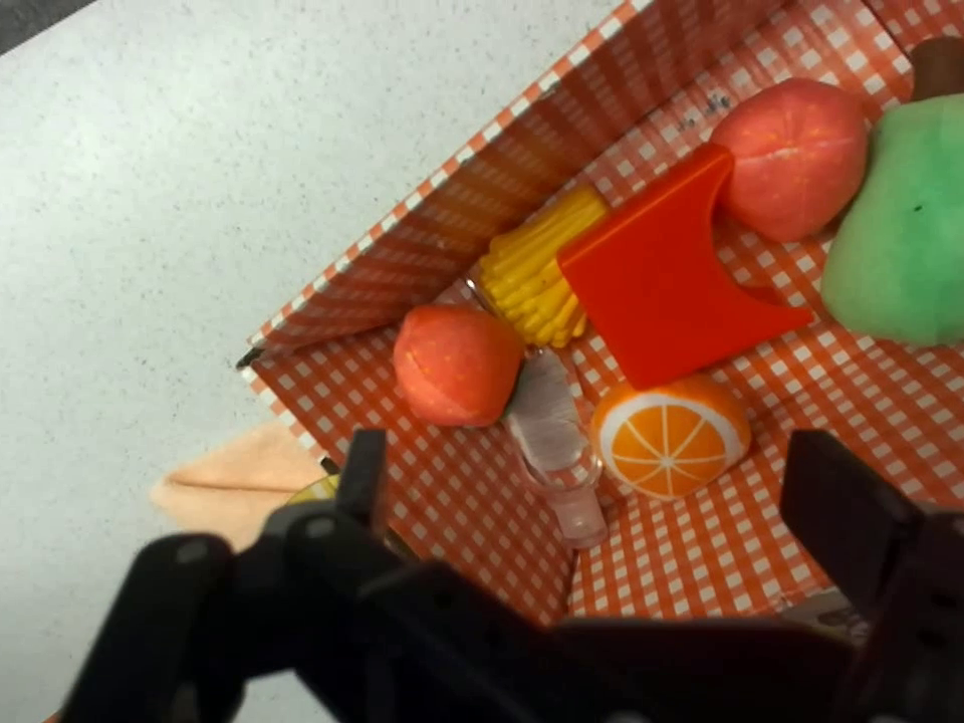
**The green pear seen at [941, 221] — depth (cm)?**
~22.3 cm

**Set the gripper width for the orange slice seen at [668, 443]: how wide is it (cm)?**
~5.9 cm

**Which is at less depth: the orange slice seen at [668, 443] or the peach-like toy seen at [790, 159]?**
The peach-like toy

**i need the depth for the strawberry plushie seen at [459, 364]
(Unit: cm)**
~27.0 cm

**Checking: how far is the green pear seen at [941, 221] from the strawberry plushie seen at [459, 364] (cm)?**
~15.8 cm

